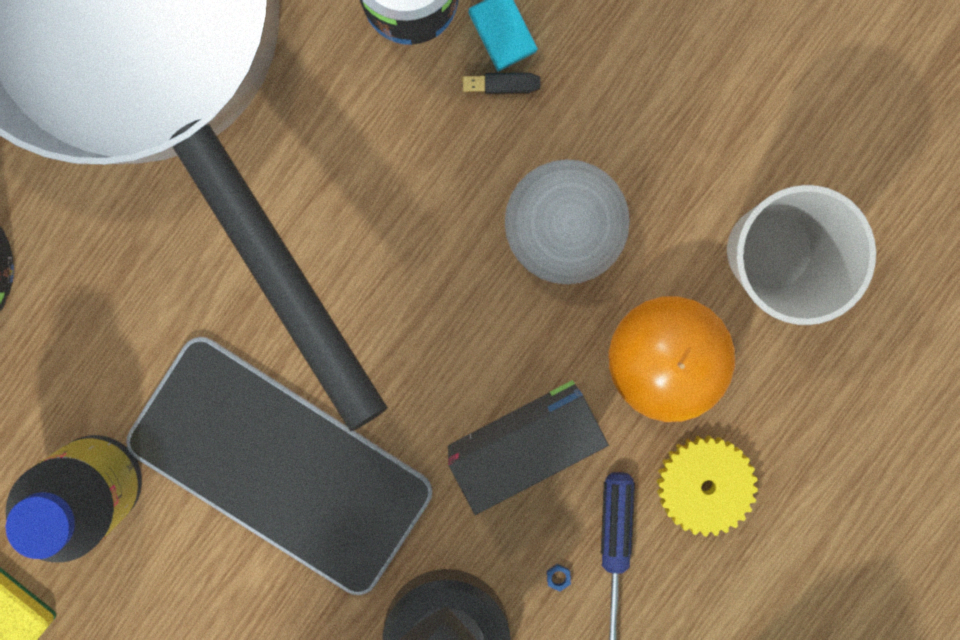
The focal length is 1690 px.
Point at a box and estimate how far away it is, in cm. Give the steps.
Location: (525, 447)
Opposite edges: (457, 482), (591, 412)
Apparent size = √((591 − 457)² + (482 − 412)²) = 151 px
Actual size ≈ 7.8 cm
Distance from the camera = focal length × actual size / apparent size = 1690 × 7.8 / 151 = 87.3 cm
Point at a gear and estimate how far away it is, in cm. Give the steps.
Location: (722, 492)
Opposite edges: (672, 451), (740, 519)
Apparent size = √((740 − 672)² + (519 − 451)²) = 96 px
Actual size ≈ 5.4 cm
Distance from the camera = focal length × actual size / apparent size = 1690 × 5.4 / 96 = 95.1 cm
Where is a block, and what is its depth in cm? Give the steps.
Location: (502, 31)
Opposite edges: (482, 40), (522, 20)
Apparent size = √((522 − 482)² + (40 − 20)²) = 45 px
Actual size ≈ 2.4 cm
Distance from the camera = focal length × actual size / apparent size = 1690 × 2.4 / 45 = 90.1 cm
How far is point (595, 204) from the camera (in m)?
0.875
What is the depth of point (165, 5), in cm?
92.1
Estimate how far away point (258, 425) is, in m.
0.934
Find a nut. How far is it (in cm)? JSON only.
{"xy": [560, 585], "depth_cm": 94.7}
